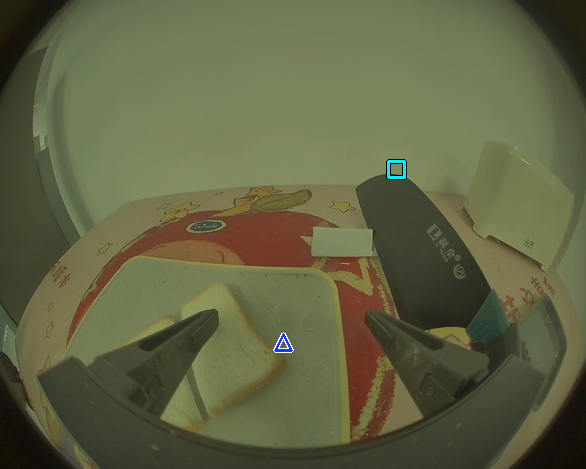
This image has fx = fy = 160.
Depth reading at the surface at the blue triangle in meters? around 0.090 m
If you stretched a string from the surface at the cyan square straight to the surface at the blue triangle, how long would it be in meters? around 0.402 m
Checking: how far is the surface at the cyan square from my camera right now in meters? around 0.314 m
